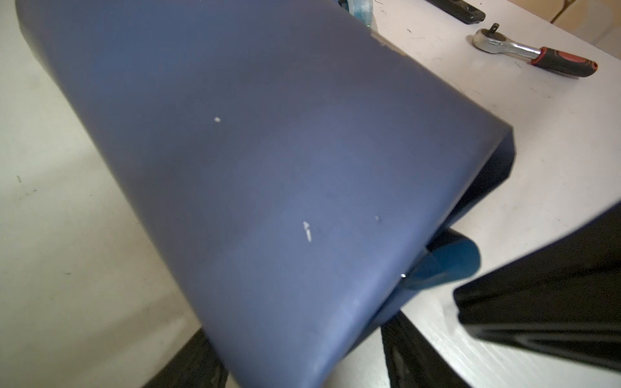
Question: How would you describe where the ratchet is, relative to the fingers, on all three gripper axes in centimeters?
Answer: About 22.8 centimeters right, 12.5 centimeters up and 25.5 centimeters forward.

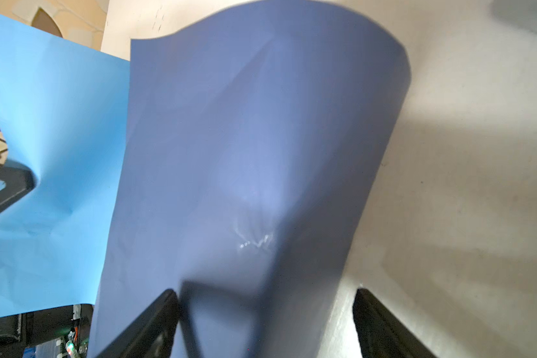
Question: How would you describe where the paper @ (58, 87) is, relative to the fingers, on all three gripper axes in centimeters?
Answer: About 14.6 centimeters left, 7.2 centimeters up and 10.4 centimeters forward.

